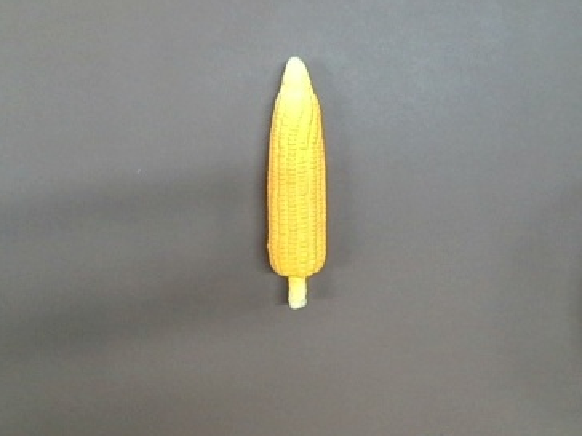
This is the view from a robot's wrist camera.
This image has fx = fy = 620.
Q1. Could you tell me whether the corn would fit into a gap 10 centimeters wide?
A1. yes

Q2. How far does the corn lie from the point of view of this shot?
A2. The depth is 49.8 centimeters.

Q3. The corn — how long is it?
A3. That's around 20.8 centimeters.

